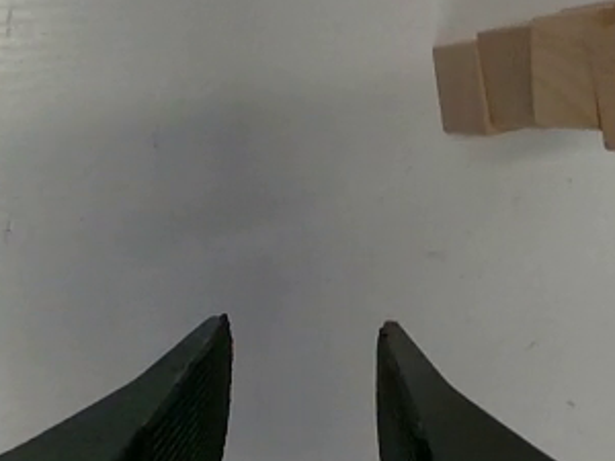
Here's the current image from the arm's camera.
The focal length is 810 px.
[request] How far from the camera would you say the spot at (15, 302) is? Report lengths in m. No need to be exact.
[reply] around 0.25 metres
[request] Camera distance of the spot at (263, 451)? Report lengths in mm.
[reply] around 280 millimetres
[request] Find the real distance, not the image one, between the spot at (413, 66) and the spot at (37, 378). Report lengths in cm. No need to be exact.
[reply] around 16 centimetres
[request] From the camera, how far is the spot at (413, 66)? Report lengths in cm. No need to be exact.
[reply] around 27 centimetres
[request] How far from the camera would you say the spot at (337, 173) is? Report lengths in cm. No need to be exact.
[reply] around 27 centimetres
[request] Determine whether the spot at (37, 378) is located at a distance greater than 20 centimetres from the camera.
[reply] yes
